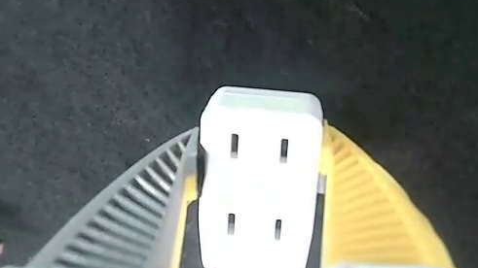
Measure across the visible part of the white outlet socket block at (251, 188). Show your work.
Real span ≈ 2.8 cm
Edge pixels: (204, 184), (315, 194)
Span in pixels = √((315 − 204)² + (194 − 184)²) = 111 px
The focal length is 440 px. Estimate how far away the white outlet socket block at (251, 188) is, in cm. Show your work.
Depth = focal length × real span / span in pixels = 440 × 2.8 / 111 = 11.1 cm
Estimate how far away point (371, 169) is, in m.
0.10
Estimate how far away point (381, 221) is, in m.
0.09
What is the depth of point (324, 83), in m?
0.12
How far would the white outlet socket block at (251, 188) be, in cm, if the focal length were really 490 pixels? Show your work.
Depth = focal length × real span / span in pixels = 490 × 2.8 / 111 = 12.4 cm
